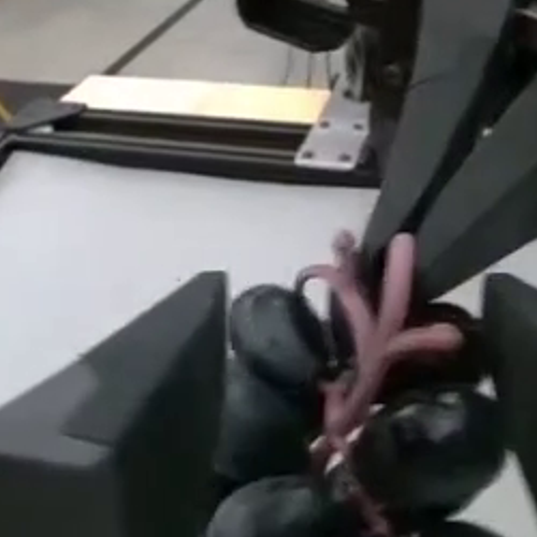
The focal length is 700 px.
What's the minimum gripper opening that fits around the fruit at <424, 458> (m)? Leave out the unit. 0.023
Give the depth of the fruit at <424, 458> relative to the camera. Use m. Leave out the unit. 0.099
